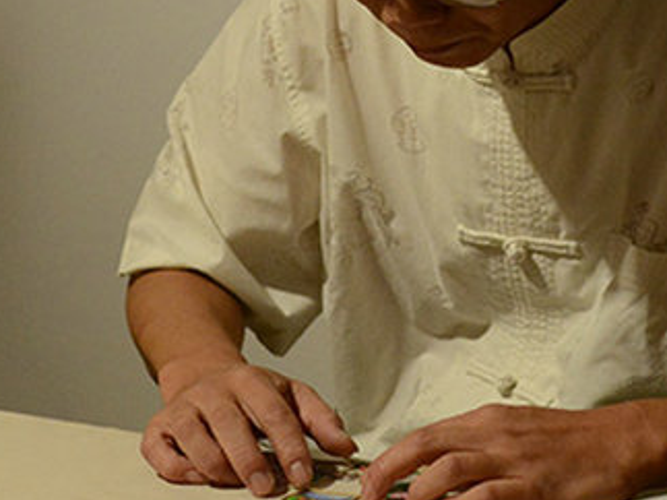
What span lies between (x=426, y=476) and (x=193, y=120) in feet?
2.22

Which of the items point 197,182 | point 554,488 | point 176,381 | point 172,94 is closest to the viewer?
point 554,488

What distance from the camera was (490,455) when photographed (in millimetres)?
1380

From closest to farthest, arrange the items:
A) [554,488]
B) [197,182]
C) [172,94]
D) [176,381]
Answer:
[554,488], [176,381], [197,182], [172,94]

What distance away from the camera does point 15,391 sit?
3.29 meters

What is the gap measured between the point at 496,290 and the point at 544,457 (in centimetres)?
44

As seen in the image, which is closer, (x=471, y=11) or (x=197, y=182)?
(x=471, y=11)

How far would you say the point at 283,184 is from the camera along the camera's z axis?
6.21ft

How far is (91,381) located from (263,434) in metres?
1.73

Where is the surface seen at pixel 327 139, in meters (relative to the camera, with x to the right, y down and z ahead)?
(-0.01, -0.11, 1.86)

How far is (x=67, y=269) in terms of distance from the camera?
3.18 meters

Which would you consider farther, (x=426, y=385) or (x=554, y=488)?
(x=426, y=385)

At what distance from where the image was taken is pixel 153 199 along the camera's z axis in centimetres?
194

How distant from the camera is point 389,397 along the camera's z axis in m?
1.94

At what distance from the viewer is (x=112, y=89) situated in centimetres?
305

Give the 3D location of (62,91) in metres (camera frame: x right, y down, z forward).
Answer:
(-0.45, -0.26, 3.10)

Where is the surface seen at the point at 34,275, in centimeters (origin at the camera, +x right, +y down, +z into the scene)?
(-51, 4, 321)

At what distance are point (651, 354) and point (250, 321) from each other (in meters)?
0.45

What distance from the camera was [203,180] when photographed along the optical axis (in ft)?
6.31

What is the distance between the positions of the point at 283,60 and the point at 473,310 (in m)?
0.32

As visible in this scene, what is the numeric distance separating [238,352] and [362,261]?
0.21 meters

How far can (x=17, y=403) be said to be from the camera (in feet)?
10.8

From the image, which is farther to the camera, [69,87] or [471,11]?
[69,87]
